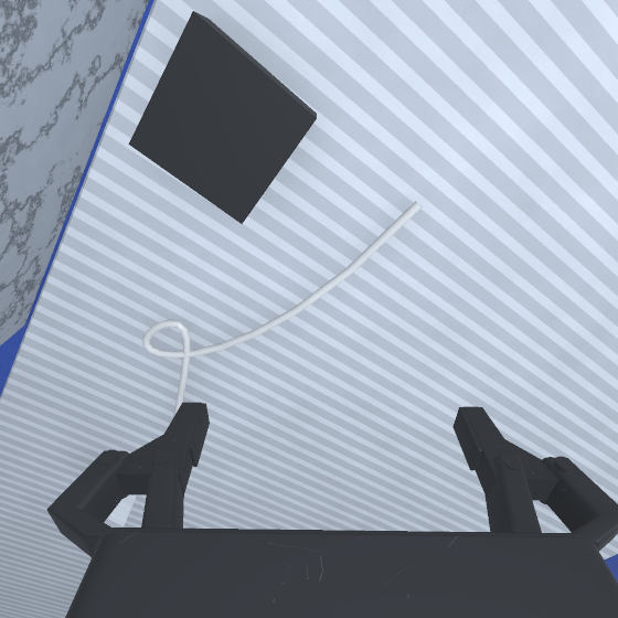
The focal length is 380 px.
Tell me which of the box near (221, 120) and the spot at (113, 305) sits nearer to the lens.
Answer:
Looks like the box near (221, 120).
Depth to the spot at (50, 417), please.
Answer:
39.7 centimeters or so.
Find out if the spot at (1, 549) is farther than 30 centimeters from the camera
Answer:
yes
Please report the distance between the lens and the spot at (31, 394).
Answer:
Somewhere near 38.0 centimeters.
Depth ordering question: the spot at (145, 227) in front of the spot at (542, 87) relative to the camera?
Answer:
no
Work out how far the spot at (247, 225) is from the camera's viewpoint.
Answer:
Close to 28.4 centimeters.
